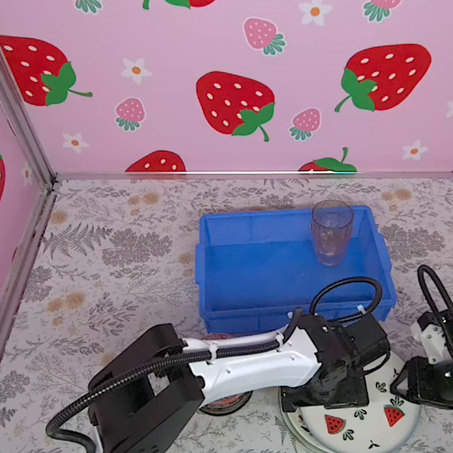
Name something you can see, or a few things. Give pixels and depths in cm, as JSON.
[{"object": "pink transparent cup", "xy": [332, 220], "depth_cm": 104.8}]
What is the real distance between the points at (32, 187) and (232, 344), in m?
0.897
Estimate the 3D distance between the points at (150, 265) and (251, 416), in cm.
39.3
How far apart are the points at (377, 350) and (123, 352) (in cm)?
36.1
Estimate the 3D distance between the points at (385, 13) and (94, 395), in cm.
86.6
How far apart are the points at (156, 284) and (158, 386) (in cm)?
22.1
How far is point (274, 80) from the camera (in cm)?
107.2
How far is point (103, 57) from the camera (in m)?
1.037
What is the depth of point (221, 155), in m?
1.227
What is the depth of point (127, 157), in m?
1.235
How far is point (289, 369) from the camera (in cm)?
58.0
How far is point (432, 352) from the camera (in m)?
0.792
